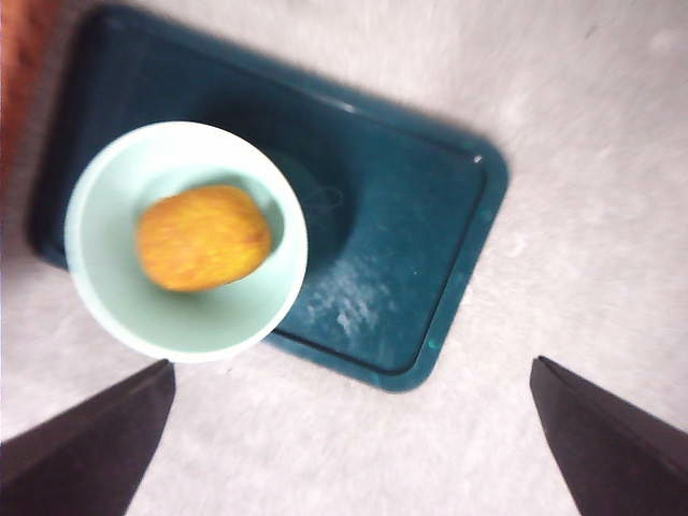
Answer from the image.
Operator: How far is the dark teal rectangular tray located at (x=400, y=192) located from the bowl located at (x=156, y=161) in millimetres? Just the number.
Robot: 137
Operator: Looking at the bowl, how wide is it in millimetres? Just the number.
Robot: 121
Operator: Quick one: depth of the bowl in millimetres? Just the number.
Robot: 262
